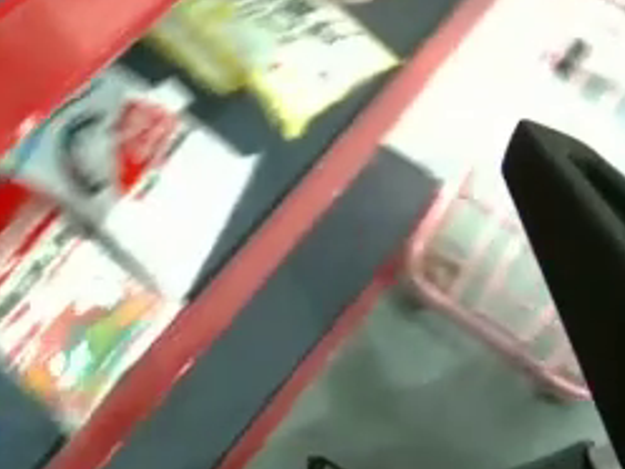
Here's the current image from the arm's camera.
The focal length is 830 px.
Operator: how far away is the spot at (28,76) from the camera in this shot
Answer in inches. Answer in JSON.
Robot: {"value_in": 9.5}
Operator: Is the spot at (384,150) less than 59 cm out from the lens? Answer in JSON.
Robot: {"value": false}
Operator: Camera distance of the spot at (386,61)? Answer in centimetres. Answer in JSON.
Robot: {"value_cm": 76.7}
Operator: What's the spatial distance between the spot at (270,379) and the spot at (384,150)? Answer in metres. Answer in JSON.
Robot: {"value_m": 0.379}
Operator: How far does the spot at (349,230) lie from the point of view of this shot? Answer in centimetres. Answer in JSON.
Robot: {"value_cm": 114.6}
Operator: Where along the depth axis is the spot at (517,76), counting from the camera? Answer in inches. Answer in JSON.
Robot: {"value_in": 54.0}
